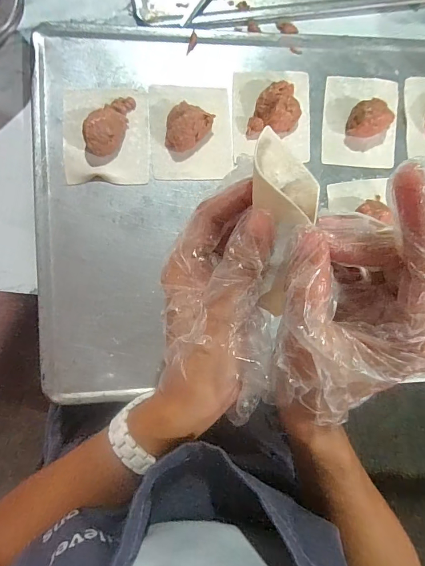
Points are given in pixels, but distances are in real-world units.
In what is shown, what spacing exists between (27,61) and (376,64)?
1.055 ft

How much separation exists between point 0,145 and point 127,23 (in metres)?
0.158

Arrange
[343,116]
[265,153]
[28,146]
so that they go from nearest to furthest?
[265,153] → [28,146] → [343,116]

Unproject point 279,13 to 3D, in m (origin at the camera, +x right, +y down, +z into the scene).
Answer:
(0.062, -0.253, 0.325)

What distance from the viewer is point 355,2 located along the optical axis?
0.332m

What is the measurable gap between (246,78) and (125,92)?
4.41 inches

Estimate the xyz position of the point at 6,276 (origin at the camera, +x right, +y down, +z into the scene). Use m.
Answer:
(-0.179, -0.006, 0.302)

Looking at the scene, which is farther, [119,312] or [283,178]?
[119,312]

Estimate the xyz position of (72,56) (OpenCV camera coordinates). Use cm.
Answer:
(-12.3, -19.9, 30.5)

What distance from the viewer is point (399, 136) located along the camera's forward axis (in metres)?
0.341

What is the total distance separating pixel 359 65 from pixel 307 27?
0.200 ft

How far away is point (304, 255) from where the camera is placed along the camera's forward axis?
0.154 m

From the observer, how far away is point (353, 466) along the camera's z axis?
22.4 centimetres

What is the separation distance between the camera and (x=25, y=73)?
0.305 meters

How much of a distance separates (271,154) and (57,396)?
264 millimetres

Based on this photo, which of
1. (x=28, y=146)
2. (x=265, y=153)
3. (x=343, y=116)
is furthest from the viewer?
(x=343, y=116)

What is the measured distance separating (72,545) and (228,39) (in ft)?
1.316

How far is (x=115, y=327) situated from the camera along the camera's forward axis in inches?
12.30

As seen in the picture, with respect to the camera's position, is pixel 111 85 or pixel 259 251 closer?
pixel 259 251

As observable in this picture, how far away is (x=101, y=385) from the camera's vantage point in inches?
12.08

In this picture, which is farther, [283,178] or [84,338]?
[84,338]

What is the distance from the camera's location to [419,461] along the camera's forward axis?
3.589 ft

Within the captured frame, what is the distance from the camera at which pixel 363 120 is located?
0.314 meters
